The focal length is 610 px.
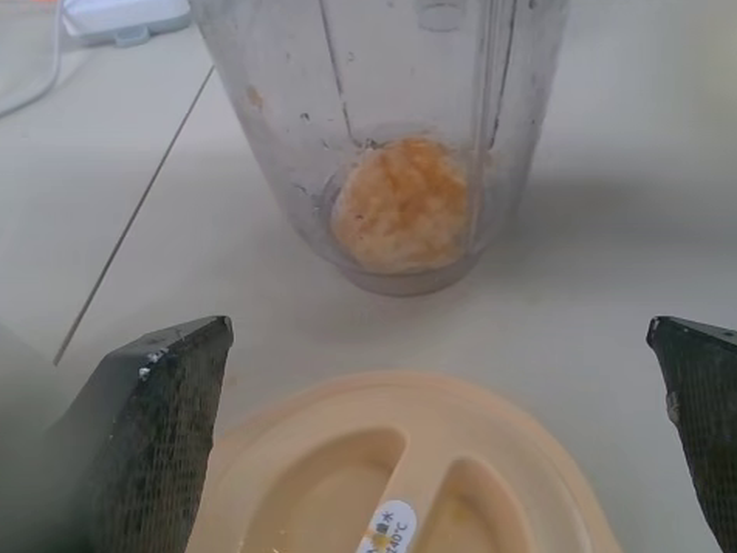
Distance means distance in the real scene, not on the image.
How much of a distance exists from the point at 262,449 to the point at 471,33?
13.3cm

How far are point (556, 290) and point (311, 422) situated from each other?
11.4 cm

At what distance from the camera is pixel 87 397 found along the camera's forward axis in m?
0.067

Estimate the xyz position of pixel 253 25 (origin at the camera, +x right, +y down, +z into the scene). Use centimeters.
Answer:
(-3.1, -6.7, 16.6)

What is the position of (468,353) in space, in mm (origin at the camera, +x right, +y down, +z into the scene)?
(37, 29, 229)

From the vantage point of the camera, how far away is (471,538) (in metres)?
0.171

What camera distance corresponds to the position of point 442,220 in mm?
221

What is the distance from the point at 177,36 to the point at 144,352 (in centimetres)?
42.2

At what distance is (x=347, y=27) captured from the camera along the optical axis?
0.516ft

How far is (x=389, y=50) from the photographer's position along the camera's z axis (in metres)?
0.162

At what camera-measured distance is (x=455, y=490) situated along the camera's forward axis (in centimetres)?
17.8

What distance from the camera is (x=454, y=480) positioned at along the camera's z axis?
0.178m

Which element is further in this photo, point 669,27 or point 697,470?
point 669,27

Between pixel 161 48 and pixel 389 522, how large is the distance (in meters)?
0.379

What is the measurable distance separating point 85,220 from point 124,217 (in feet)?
0.065

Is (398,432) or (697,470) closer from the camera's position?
(697,470)

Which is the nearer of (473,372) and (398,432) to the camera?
(398,432)

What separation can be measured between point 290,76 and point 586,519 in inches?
5.84

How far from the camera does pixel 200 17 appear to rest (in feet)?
0.583

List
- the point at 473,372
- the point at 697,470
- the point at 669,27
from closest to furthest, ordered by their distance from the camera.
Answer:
the point at 697,470 → the point at 473,372 → the point at 669,27

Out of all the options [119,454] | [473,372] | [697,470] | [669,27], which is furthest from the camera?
[669,27]

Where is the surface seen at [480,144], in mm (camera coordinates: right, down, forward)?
(37, -44, 204)

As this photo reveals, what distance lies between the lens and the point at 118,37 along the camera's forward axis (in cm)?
43.7
